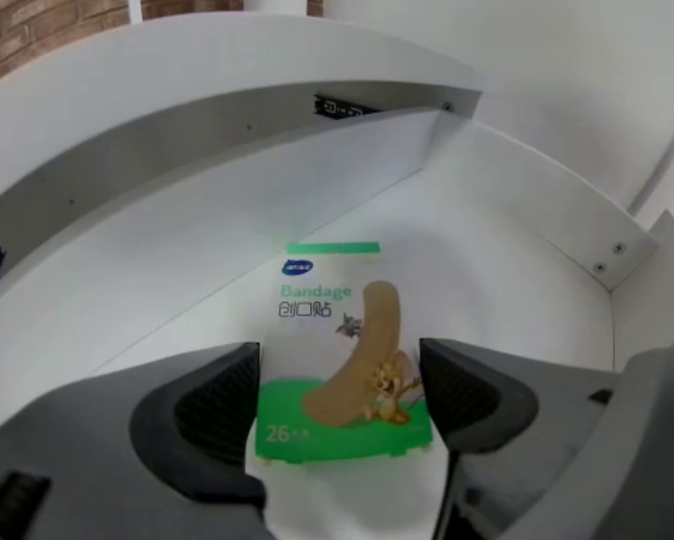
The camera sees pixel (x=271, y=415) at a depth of 3.1 inches.
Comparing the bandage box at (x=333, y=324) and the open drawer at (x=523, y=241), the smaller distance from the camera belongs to the bandage box.
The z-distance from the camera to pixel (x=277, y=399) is 3.3 inches.
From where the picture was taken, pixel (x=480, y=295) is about 5.6 inches away.
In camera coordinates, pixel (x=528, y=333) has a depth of 4.8 inches.
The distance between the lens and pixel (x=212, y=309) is 5.2 inches.
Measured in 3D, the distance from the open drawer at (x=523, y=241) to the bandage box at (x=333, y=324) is 8.4 inches.
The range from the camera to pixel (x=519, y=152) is 6.2 inches.
